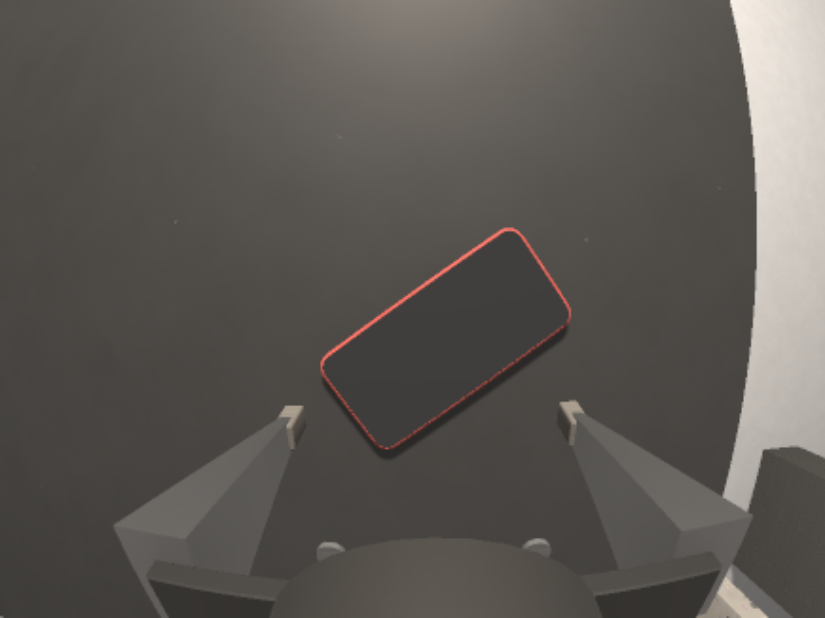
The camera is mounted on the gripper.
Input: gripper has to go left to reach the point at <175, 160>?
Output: Yes
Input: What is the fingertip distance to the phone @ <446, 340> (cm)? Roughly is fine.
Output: 13 cm
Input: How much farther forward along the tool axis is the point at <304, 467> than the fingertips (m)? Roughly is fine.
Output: 0.11 m
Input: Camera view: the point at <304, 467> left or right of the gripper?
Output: Left
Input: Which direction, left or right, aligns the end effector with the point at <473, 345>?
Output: Right
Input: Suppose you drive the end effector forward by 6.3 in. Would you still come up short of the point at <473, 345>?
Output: No
